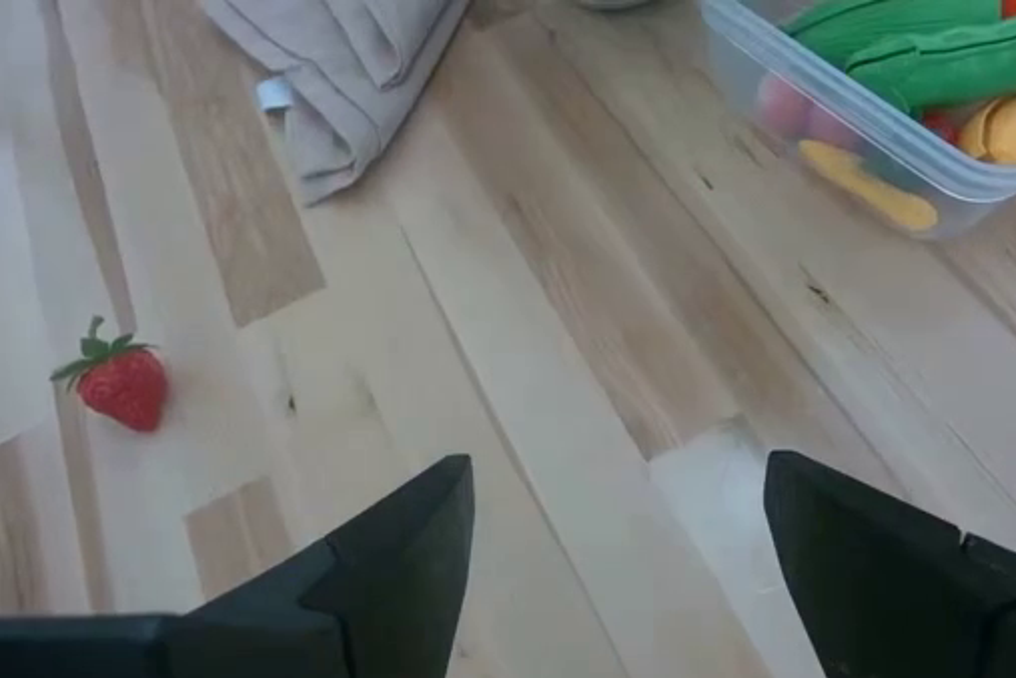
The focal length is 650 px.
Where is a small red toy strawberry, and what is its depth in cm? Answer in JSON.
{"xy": [119, 372], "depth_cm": 27.0}
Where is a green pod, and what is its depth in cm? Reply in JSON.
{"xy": [960, 67], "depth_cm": 26.0}
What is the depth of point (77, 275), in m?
0.33
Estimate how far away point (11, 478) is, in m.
0.28
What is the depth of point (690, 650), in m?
0.23
